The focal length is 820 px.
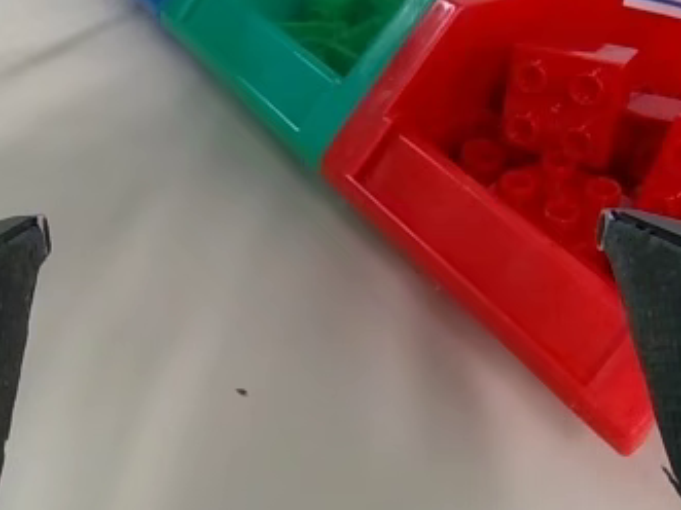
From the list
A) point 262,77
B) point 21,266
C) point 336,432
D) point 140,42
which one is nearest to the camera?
point 21,266

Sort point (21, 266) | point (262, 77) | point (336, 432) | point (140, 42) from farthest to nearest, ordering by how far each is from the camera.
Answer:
point (140, 42) > point (262, 77) > point (336, 432) > point (21, 266)

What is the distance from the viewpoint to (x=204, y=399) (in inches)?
8.75

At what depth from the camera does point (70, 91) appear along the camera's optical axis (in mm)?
322

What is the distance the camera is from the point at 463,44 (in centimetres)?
24.3

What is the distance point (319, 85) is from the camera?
260 mm

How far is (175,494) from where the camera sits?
20.2 cm

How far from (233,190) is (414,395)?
0.099 m

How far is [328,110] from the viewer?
25.5 centimetres

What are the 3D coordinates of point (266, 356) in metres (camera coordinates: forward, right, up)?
(0.235, -0.021, -0.029)

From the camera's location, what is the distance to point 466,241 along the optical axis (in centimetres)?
22.6

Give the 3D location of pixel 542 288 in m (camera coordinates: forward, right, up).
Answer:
(0.211, 0.051, -0.008)

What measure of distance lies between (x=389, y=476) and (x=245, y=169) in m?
0.126

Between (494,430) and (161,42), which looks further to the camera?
(161,42)

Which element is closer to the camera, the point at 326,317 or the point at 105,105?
the point at 326,317

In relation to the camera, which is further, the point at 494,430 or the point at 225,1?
the point at 225,1

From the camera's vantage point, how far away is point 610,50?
0.235m

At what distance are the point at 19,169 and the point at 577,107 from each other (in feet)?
0.617

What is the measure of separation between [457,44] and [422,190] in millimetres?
46

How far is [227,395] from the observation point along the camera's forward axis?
0.224m

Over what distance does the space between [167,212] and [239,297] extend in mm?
44

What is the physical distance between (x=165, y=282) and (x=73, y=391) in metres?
0.046

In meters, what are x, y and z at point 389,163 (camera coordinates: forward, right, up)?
(0.243, 0.015, 0.027)
